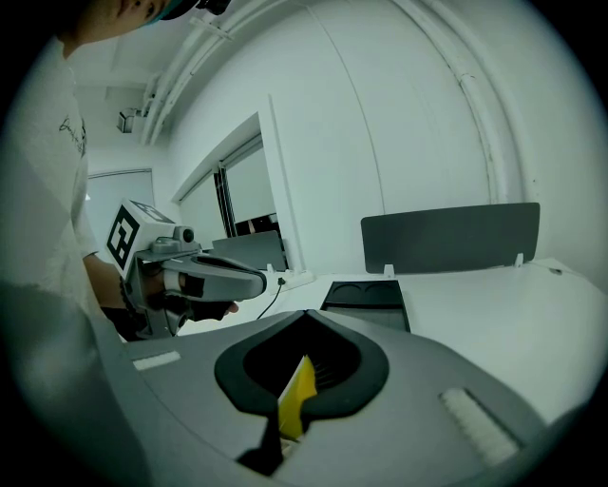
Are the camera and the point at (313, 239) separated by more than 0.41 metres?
Yes

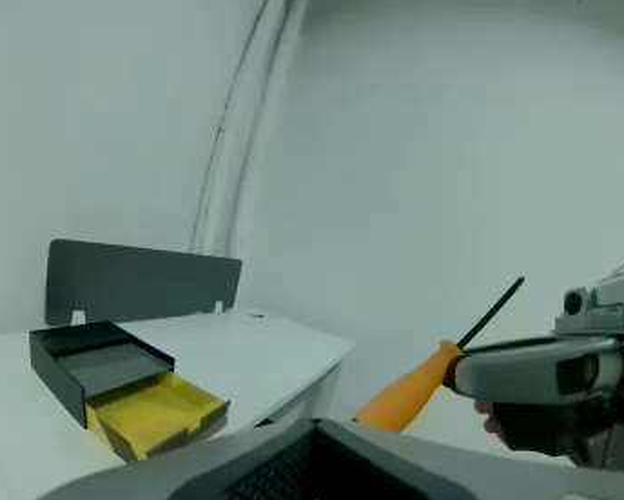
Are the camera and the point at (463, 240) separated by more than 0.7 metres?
Yes

